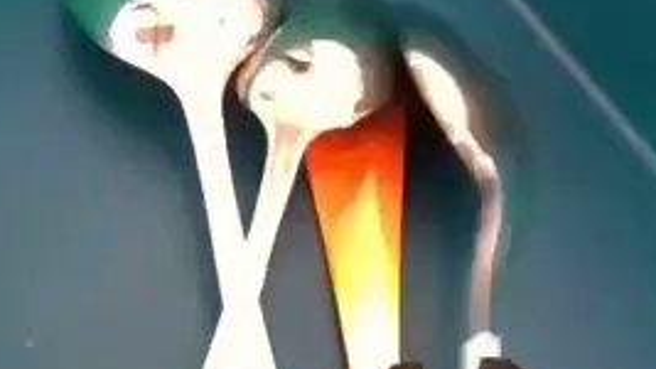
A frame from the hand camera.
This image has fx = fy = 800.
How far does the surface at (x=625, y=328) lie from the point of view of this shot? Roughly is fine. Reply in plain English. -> In this image, the depth of the surface at (x=625, y=328) is roughly 15 centimeters.
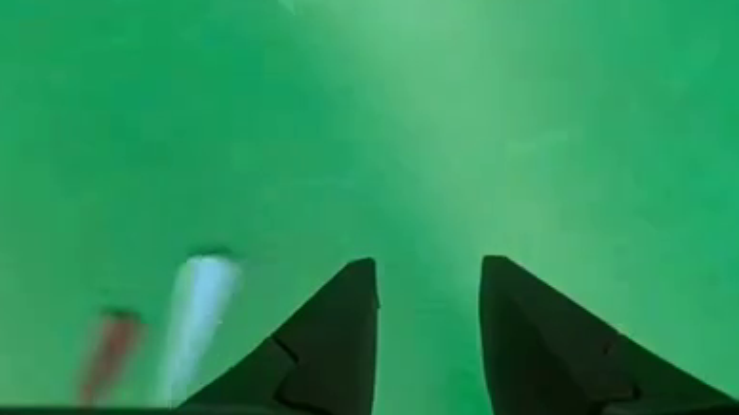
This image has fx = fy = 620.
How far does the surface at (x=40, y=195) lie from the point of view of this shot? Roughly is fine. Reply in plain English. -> In this image, the depth of the surface at (x=40, y=195) is roughly 26 centimeters.
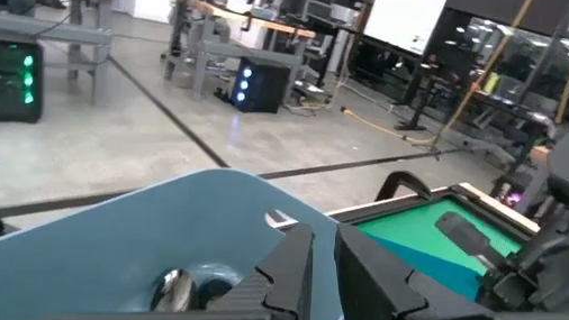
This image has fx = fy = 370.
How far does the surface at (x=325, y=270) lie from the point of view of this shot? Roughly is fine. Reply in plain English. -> In this image, the depth of the surface at (x=325, y=270) is roughly 33 centimeters.
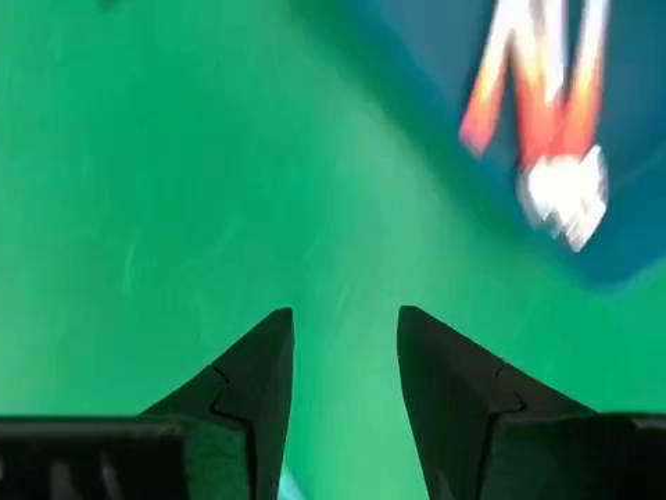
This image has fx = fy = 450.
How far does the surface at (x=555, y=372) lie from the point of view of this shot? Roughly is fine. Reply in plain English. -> In this image, the depth of the surface at (x=555, y=372) is roughly 33 centimeters.
